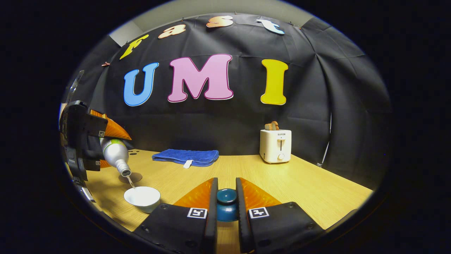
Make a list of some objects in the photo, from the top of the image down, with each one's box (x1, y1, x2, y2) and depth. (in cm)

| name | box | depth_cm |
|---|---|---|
| pink letter M | [168, 54, 233, 103] | 53.4 |
| white toaster | [260, 129, 291, 163] | 45.6 |
| blue towel | [152, 149, 219, 167] | 53.4 |

